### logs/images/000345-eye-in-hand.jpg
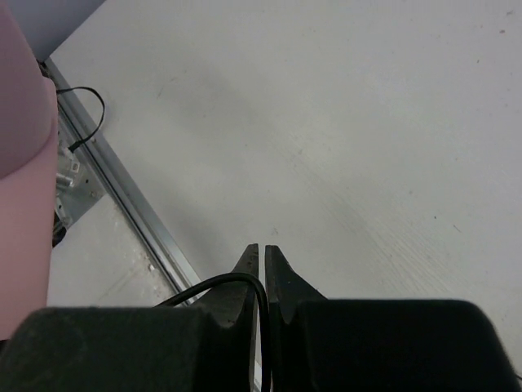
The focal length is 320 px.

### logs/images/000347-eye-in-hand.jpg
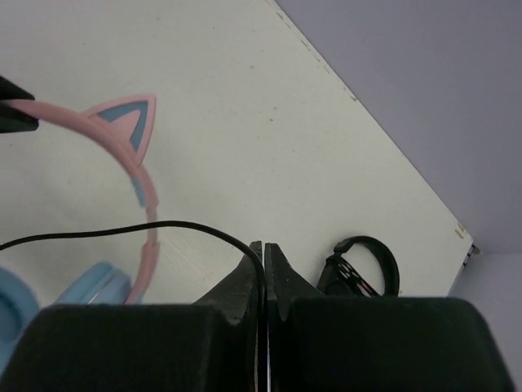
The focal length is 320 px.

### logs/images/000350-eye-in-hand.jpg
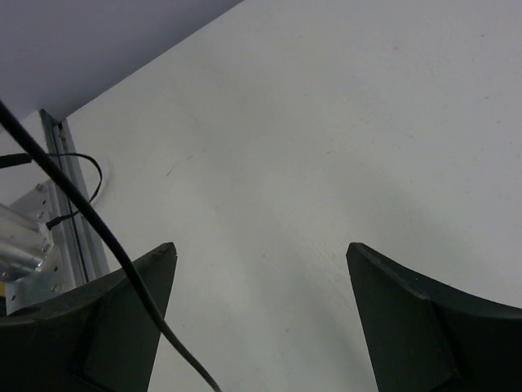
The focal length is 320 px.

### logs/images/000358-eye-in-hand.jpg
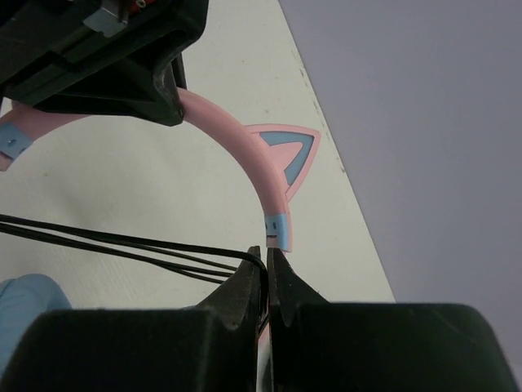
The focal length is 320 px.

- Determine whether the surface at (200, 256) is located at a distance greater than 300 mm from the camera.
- yes
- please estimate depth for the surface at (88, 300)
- approximately 377 mm
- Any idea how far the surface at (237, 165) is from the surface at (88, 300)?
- approximately 292 mm
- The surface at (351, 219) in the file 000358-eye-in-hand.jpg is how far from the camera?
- approximately 729 mm
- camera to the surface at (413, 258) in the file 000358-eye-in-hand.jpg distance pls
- approximately 724 mm
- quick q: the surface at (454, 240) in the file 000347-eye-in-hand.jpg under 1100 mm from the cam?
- yes
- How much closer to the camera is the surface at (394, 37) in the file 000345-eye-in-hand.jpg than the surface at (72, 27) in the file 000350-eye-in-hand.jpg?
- 91 mm
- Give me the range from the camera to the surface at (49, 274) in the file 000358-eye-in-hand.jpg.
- approximately 356 mm
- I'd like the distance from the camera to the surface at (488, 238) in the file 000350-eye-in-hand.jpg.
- approximately 278 mm
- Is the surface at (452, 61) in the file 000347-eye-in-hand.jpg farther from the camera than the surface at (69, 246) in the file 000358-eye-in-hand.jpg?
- yes
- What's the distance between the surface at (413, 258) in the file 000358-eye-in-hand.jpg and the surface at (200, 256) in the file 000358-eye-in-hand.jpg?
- approximately 500 mm
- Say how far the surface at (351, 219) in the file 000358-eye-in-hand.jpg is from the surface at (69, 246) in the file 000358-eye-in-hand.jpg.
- approximately 556 mm
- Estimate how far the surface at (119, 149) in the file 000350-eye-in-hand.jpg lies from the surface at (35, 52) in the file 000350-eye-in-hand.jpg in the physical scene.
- approximately 234 mm
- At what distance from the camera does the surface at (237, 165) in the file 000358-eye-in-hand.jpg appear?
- approximately 542 mm
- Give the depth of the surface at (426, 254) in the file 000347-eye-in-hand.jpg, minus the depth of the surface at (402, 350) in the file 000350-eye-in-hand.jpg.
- 598 mm
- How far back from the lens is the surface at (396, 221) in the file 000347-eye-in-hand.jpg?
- approximately 672 mm
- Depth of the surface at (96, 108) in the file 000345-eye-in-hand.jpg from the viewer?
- approximately 543 mm
